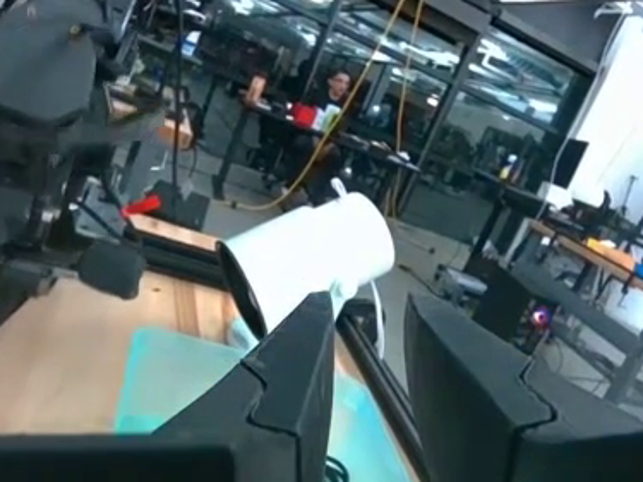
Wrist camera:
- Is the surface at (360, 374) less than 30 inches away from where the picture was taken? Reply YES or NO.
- YES
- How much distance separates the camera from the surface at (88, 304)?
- 20.8 inches
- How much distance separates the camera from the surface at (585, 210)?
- 136.3 inches
